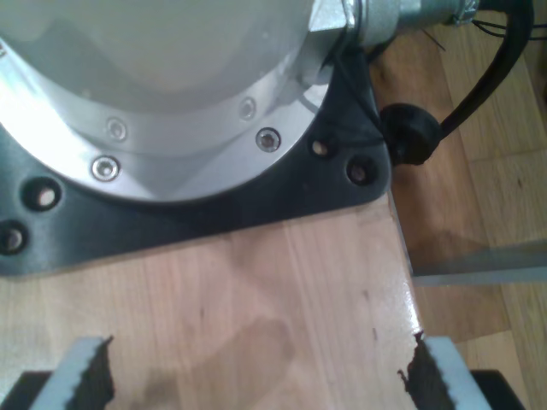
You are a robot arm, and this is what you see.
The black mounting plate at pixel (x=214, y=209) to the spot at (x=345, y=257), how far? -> Just about 5.6 cm.
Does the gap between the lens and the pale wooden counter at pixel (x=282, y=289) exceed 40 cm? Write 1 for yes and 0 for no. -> 0
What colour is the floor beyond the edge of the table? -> Light brown.
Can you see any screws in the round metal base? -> Yes, there are several.
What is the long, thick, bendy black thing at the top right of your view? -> It is a cable coming from the robot base's connector.
